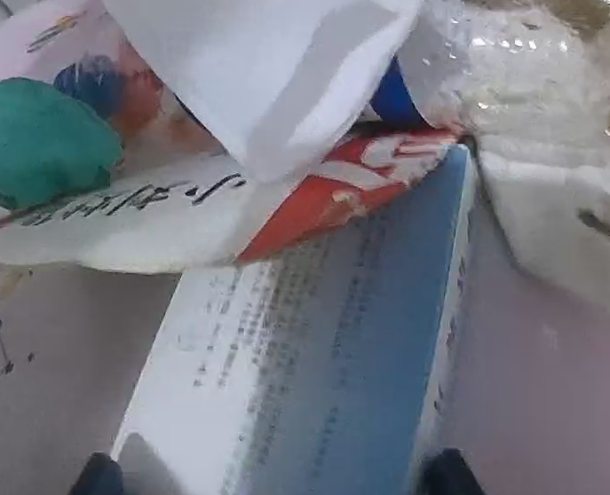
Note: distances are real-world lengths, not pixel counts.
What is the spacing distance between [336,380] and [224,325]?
0.04 m

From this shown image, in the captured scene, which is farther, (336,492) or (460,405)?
(460,405)

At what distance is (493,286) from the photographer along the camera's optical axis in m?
0.15

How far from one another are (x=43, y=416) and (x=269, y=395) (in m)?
0.10

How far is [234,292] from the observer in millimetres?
140

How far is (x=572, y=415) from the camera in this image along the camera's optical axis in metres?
0.12

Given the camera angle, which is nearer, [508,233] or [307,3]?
[307,3]

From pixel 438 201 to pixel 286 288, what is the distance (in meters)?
0.04

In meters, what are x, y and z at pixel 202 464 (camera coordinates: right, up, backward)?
(-0.024, -0.050, -0.116)

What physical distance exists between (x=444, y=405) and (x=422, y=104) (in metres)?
0.08

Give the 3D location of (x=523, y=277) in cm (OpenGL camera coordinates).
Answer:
(6.2, -0.7, -14.5)

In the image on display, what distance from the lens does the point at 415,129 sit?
148 millimetres

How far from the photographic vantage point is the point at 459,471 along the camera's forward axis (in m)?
0.10

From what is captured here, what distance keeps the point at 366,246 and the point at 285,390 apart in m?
0.04

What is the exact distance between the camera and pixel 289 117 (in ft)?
0.38

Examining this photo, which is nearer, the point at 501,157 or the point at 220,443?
the point at 220,443

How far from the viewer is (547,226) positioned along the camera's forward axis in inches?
5.54

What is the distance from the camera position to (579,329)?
0.13 m

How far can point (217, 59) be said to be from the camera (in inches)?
4.84

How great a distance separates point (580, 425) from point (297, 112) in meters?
0.10

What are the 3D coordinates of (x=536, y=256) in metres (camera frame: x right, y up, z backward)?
(0.065, -0.001, -0.143)
